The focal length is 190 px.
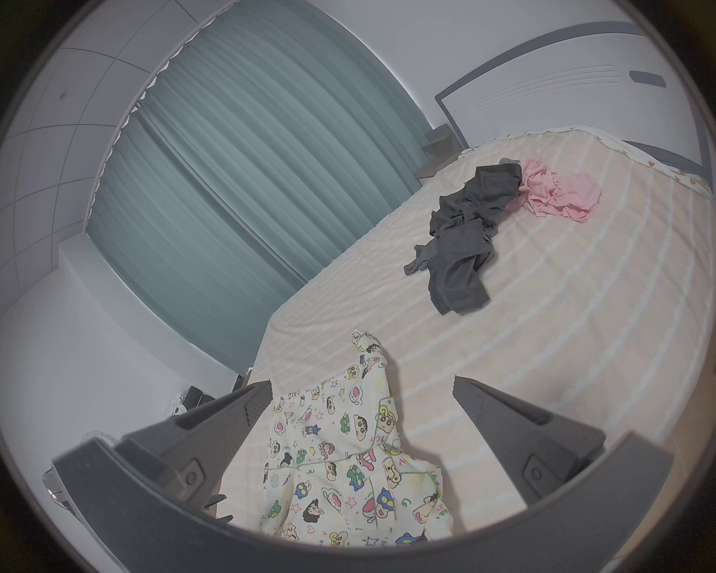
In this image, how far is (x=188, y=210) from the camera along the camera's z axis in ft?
4.082

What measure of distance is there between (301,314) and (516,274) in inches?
38.41

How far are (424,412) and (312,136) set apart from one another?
1.661 metres

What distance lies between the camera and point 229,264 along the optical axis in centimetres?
152.7

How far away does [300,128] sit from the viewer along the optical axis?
1.140 meters

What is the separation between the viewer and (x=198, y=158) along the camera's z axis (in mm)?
1079

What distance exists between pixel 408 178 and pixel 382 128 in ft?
1.525

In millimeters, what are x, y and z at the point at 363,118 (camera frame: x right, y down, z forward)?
(43, -1298, 1194)

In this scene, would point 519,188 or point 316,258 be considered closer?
point 519,188

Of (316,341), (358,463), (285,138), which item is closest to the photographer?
(358,463)

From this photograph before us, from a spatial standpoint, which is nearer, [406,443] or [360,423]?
[406,443]

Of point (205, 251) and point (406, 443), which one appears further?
point (205, 251)

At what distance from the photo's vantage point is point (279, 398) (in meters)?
0.608

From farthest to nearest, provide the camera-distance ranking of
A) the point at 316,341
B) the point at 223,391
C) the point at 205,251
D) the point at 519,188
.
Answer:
the point at 223,391 → the point at 205,251 → the point at 316,341 → the point at 519,188

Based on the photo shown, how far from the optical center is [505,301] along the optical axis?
1.094 feet

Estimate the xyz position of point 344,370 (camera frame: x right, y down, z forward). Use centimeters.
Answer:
(-3.6, 23.7, 52.0)

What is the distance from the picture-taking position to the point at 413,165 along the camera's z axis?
144.6cm

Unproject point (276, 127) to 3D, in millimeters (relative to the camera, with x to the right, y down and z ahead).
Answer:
(-598, -1171, 1107)

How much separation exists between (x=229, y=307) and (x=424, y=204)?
1.942 m

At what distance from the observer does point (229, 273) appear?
156.5 centimetres

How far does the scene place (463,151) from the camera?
1076 mm

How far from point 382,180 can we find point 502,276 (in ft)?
4.356

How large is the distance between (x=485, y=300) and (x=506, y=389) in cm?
17.9
